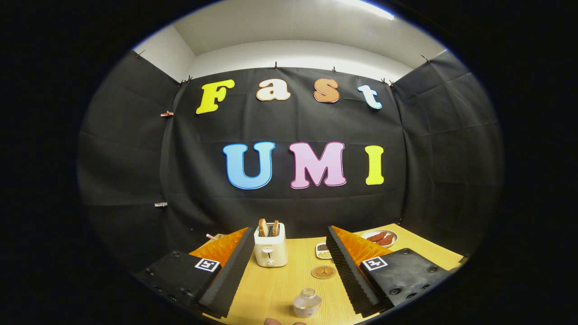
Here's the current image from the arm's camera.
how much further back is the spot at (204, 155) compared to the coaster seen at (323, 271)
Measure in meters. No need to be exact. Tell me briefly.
0.38 meters more distance.
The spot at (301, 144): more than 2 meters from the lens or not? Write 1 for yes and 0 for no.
0
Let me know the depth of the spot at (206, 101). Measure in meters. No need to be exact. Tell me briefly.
Roughly 0.83 meters.
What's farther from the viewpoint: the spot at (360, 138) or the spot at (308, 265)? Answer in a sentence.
The spot at (360, 138) is farther.
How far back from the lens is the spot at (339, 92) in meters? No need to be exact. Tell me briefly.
Roughly 0.95 meters.
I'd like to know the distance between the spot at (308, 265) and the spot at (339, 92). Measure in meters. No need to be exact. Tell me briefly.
roughly 1.24 meters
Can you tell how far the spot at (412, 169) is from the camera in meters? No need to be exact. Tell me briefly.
About 0.93 meters from the camera.
